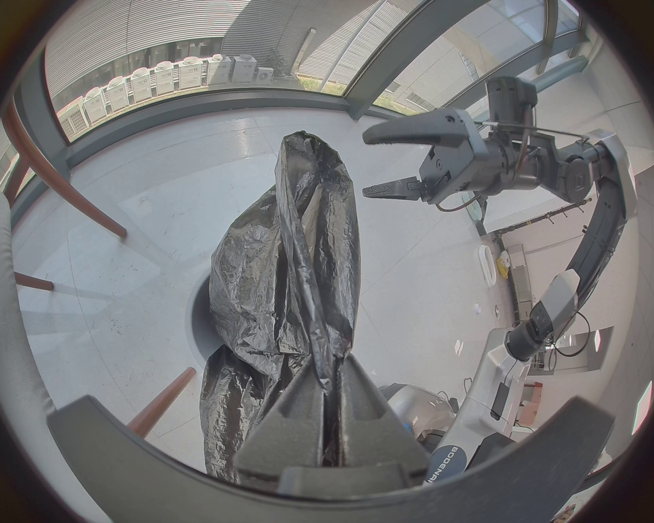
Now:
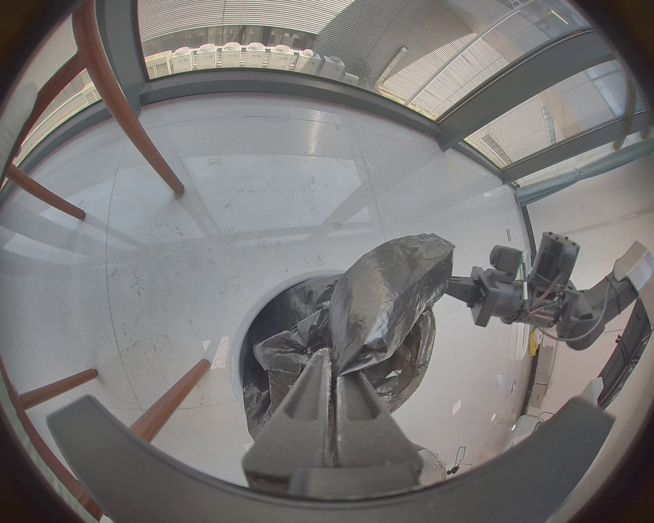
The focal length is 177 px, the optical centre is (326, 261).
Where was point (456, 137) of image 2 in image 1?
[365, 103]
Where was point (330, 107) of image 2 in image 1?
[235, 114]
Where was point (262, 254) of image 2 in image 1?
[206, 263]
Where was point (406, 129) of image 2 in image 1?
[314, 111]
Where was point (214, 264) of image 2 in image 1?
[170, 284]
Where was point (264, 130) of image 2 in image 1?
[179, 156]
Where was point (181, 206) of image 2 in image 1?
[128, 247]
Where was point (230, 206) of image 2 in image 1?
[168, 232]
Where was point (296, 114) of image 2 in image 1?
[204, 132]
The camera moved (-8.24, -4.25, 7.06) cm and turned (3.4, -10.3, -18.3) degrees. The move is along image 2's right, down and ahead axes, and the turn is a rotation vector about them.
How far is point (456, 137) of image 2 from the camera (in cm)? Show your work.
Same point in image 1: (365, 103)
Lens distortion: too large to triangulate
Depth by eye ≈ 72.6 cm
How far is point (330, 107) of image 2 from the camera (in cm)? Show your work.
Same point in image 1: (235, 114)
Lens distortion: too large to triangulate
Depth by eye ≈ 55.1 cm
